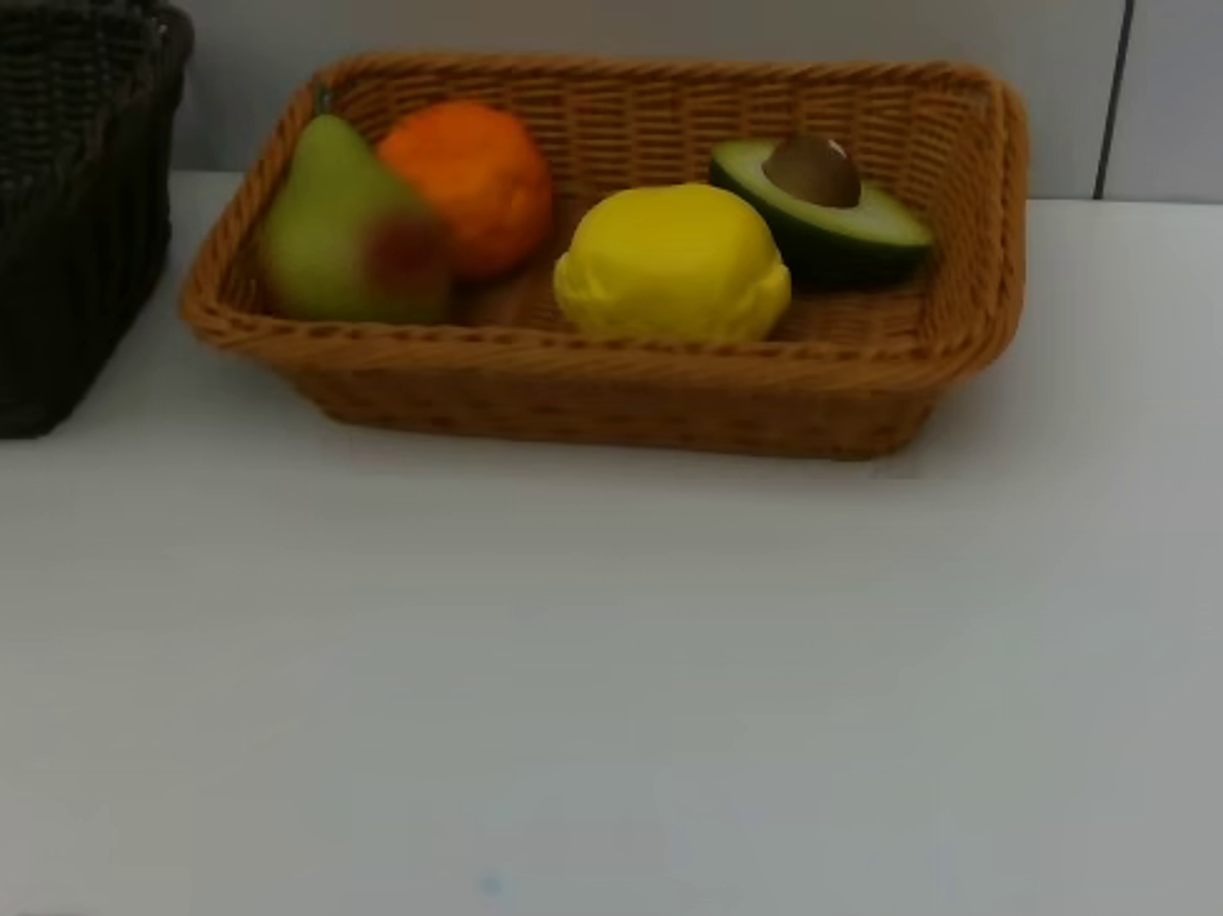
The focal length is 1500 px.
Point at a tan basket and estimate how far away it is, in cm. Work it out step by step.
Position in the image: (625, 403)
Edges: (204, 247), (1025, 263)
Size in the image = sqrt((1025 - 204)^2 + (263 - 247)^2) = 821 px
Real size ≈ 29.4 cm
Depth = focal length * real size / size in the image = 1500 * 29.4 / 821 = 53.7 cm
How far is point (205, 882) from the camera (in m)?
0.444
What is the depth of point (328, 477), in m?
0.566
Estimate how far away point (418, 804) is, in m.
0.459
